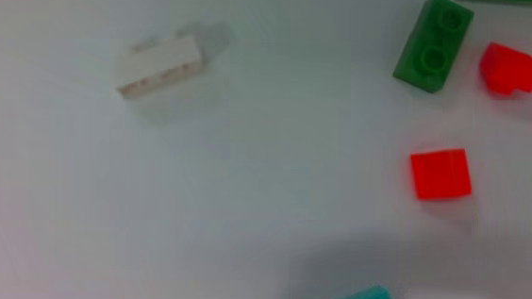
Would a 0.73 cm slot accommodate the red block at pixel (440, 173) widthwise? no
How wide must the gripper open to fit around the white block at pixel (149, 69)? 1.4 cm
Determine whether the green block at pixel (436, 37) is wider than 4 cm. no
